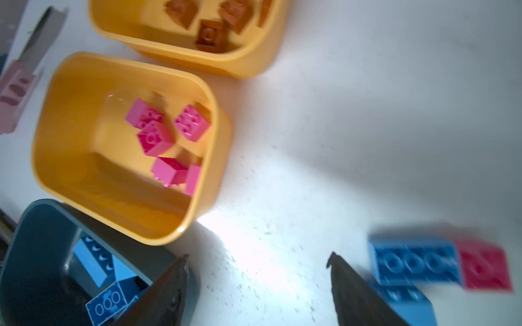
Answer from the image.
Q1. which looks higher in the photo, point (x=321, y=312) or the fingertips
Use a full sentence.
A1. In the photo, the fingertips appear higher than point (x=321, y=312).

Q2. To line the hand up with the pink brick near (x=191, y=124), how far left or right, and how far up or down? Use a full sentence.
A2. Aiming the tool tip at the pink brick near (x=191, y=124) without moving forward requires 8.6 centimeters to the left and 2.5 centimeters up.

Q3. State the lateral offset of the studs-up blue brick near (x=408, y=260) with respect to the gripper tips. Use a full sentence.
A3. I need to move sideways to line up with the studs-up blue brick near (x=408, y=260), and the move is 13.5 centimeters to the right.

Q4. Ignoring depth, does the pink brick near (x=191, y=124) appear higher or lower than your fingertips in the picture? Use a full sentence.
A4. The pink brick near (x=191, y=124) is higher in the picture.

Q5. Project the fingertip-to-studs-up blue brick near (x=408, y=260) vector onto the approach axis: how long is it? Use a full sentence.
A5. The forward offset of the studs-up blue brick near (x=408, y=260) from the gripper's fingertips along the tool axis is 4.9 centimeters.

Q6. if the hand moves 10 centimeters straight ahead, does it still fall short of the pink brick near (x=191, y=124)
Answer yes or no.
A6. yes

